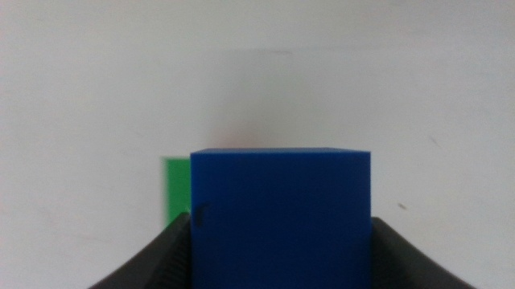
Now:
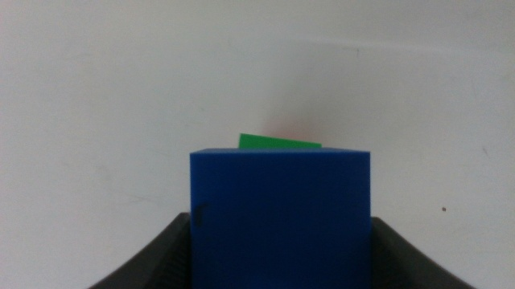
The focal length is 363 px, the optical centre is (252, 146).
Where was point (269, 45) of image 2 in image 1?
[204, 59]
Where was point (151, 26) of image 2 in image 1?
[78, 55]
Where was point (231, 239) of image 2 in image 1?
moved
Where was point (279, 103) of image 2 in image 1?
[220, 117]
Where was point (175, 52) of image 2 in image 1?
[106, 78]
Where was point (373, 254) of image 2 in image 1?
on the gripper
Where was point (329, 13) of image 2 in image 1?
[261, 20]
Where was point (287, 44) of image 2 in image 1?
[222, 56]
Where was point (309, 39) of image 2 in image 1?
[243, 49]
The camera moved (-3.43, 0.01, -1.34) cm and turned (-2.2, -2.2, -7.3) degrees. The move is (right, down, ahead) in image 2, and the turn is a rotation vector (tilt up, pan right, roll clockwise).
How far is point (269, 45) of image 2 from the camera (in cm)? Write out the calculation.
Same point in image 1: (204, 59)
Lens distortion: small
Without the rotation = (204, 59) rotated by (2.2, 2.2, 7.3) degrees = (230, 40)
Parallax in x = 230 - 269 = -39 px
Pixels from centre = 230 - 252 = -22 px
Depth = (focal length · move right - pixels from centre · move ahead) / parallax = (363 · (-3.43) - (-22) · (-1.34)) / (-39) = (-1245.09 - 29.48) / (-39) = -1274.57 / (-39) = 32.7 cm
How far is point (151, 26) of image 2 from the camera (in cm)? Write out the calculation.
Same point in image 1: (78, 55)
Lens distortion: small
Without the rotation = (78, 55) rotated by (2.2, 2.2, 7.3) degrees = (107, 21)
Parallax in x = 107 - 151 = -44 px
Pixels from centre = 107 - 252 = -145 px
Depth = (focal length · move right - pixels from centre · move ahead) / parallax = (363 · (-3.43) - (-145) · (-1.34)) / (-44) = (-1245.09 - 194.3) / (-44) = -1439.39 / (-44) = 32.7 cm
